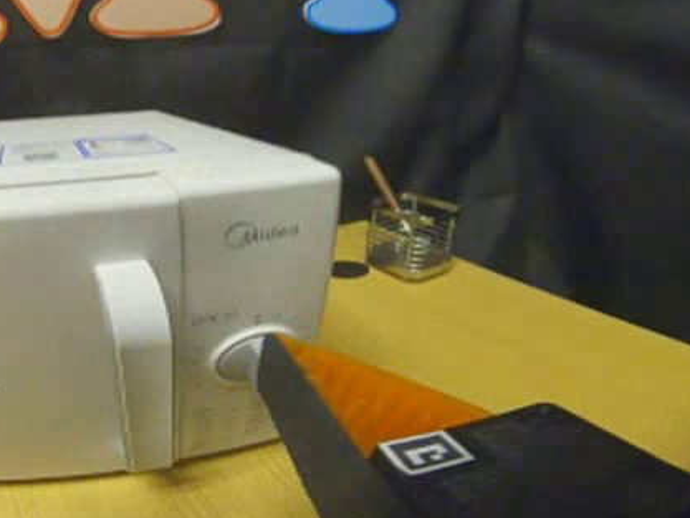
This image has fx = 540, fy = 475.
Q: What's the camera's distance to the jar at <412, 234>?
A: 60.6 cm
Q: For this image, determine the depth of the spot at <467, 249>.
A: 93.7 cm
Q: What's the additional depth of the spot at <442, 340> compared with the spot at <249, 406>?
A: 22.2 cm
